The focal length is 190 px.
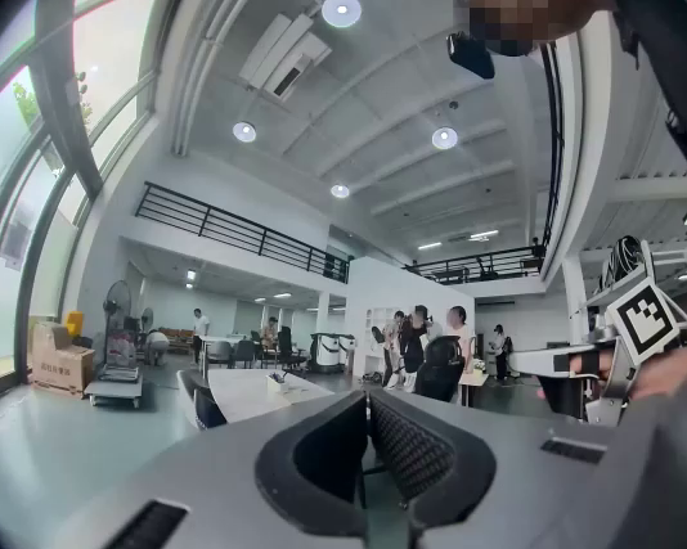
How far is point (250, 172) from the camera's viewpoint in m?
4.809

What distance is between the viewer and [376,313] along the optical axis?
512.3 centimetres

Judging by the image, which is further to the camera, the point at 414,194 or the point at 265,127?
the point at 414,194

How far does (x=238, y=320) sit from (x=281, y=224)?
444.3cm

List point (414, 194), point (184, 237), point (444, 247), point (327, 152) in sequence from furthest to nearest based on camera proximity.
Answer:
point (444, 247)
point (414, 194)
point (327, 152)
point (184, 237)

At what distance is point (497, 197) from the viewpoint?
534.1 centimetres

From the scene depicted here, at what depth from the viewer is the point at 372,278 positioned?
18.229ft

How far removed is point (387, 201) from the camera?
698.9cm

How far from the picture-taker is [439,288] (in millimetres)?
4131

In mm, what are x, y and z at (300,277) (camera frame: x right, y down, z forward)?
(-1206, 67, 5392)

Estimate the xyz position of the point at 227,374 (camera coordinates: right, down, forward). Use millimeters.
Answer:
(-889, 734, 1243)

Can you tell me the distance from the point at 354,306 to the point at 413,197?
428.2 cm

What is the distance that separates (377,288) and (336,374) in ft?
8.409

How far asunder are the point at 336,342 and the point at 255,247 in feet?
10.686

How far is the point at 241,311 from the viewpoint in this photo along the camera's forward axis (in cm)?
733.2

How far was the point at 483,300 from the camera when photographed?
181.93 inches

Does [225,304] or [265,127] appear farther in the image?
[225,304]

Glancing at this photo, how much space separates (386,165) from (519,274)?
17.128ft

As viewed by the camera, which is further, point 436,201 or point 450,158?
point 436,201

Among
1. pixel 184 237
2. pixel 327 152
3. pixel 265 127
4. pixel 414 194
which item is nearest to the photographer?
pixel 184 237

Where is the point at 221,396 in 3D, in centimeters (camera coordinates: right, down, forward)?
(-65.6, 62.7, 82.8)

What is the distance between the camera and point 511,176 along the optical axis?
14.498ft

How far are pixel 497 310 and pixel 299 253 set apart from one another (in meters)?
6.066
